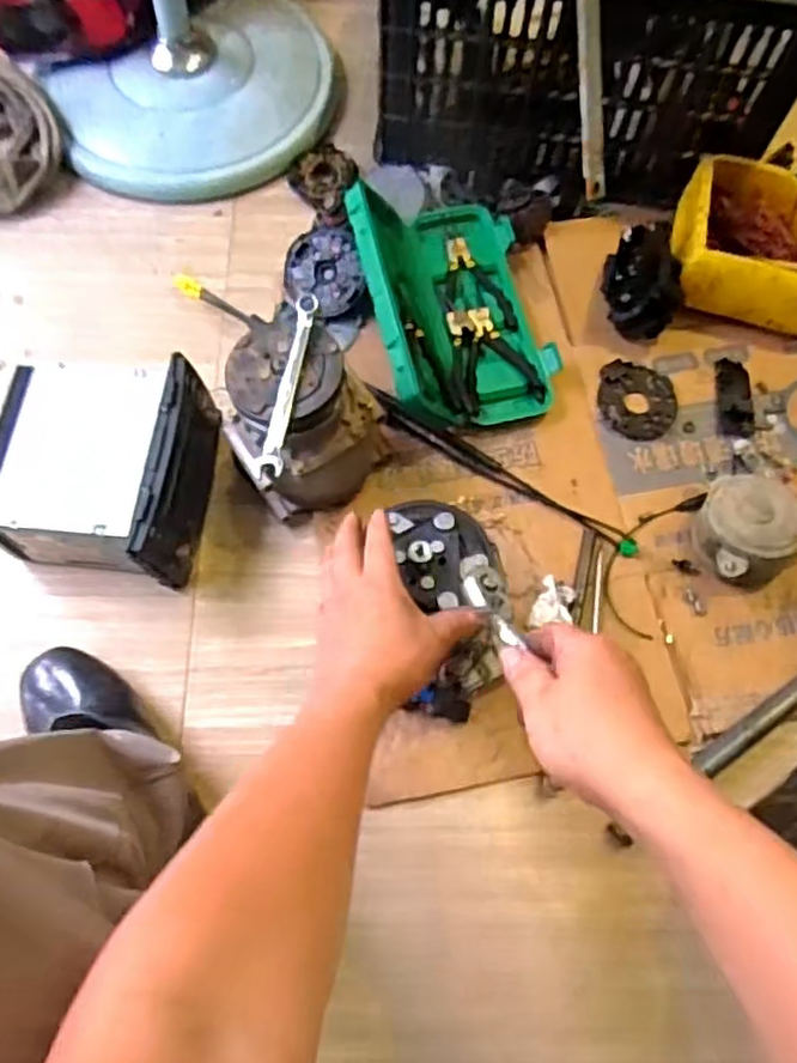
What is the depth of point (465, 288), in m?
0.848
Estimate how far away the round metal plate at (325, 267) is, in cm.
93.2
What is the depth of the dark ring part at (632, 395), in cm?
91.1
